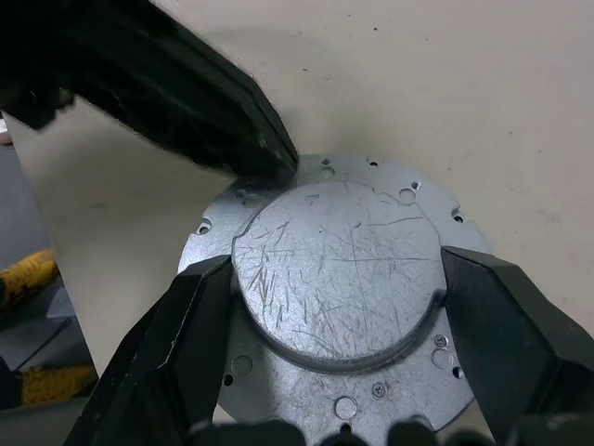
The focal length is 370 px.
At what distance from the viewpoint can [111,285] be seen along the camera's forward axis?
0.454 feet

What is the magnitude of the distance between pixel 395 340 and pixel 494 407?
0.02m

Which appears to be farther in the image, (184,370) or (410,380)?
(410,380)

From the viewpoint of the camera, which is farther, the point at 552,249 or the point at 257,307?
the point at 552,249

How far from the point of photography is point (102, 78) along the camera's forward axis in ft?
0.29

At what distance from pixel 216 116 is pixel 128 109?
0.080 ft

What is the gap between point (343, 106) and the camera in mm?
178

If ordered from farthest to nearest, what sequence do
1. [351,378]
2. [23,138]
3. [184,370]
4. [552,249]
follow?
[23,138], [552,249], [351,378], [184,370]

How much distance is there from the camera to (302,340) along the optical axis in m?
0.09

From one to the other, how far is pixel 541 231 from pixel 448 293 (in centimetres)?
7.7

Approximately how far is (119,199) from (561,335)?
0.16m

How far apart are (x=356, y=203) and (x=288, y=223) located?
20mm

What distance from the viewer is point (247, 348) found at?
0.09 meters

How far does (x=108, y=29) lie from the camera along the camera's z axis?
3.26 inches

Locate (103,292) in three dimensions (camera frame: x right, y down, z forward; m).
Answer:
(-0.072, 0.026, 0.137)

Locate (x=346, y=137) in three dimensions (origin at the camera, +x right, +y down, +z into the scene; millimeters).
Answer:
(24, -39, 169)

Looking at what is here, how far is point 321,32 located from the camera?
207 mm

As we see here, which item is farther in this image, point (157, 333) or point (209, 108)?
point (209, 108)

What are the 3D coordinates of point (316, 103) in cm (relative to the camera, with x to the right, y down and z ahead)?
(1.1, -5.9, 18.0)

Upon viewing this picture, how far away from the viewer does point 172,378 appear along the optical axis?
2.43 inches

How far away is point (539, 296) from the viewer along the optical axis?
0.230 ft

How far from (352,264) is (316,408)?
35mm

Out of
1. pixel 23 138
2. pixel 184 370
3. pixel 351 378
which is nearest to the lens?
pixel 184 370
